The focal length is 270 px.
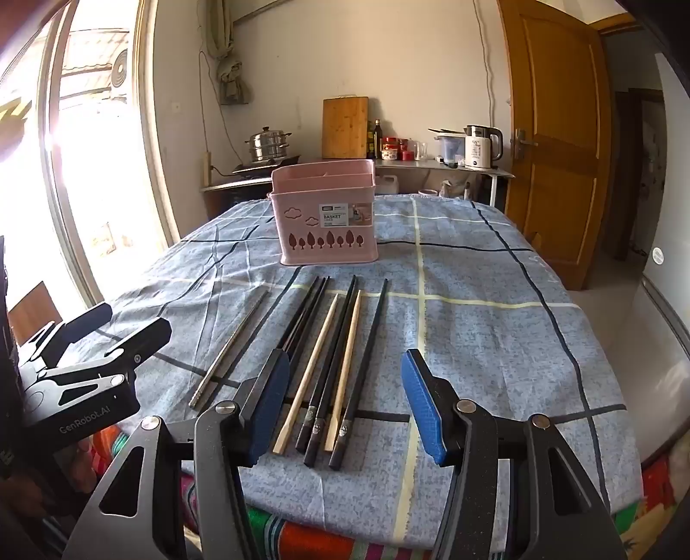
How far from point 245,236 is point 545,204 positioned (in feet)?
5.181

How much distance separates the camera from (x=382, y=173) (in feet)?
5.158

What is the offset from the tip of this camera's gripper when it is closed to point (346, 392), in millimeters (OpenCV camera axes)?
(2, 46, 73)

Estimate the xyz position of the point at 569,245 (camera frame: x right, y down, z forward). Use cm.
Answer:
(146.5, -28.2, 123.5)

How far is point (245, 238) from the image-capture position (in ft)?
1.649

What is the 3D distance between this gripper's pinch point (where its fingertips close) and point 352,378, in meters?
0.092

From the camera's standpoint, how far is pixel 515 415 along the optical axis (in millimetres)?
156

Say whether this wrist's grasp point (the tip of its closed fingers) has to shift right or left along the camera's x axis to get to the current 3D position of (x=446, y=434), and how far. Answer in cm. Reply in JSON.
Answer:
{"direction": "right", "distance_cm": 2.9}

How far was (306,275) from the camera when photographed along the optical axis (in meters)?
0.358

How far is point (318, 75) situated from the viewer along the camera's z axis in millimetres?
1360

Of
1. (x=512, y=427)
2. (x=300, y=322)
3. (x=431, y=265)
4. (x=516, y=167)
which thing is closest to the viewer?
(x=512, y=427)

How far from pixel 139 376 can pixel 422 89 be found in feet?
6.172

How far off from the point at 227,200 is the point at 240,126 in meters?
0.633

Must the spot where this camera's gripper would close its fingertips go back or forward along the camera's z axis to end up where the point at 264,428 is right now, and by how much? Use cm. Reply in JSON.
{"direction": "back", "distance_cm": 5.5}

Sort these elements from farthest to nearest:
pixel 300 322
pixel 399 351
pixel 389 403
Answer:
pixel 300 322 > pixel 399 351 > pixel 389 403

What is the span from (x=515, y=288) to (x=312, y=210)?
11.52 inches

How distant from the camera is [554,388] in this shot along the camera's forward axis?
0.536 ft

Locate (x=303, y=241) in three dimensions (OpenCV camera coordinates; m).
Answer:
(-0.057, -0.070, 0.380)

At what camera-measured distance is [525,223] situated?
1.265m

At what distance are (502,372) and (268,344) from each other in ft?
0.732

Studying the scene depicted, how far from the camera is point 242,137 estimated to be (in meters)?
1.683

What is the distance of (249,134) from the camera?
5.457 ft

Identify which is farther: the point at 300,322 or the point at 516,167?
the point at 516,167

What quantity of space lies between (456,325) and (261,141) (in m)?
1.599

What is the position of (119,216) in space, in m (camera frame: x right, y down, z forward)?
(-3.005, -0.980, 2.522)

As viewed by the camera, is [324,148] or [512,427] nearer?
[512,427]

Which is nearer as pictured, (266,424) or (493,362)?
(266,424)
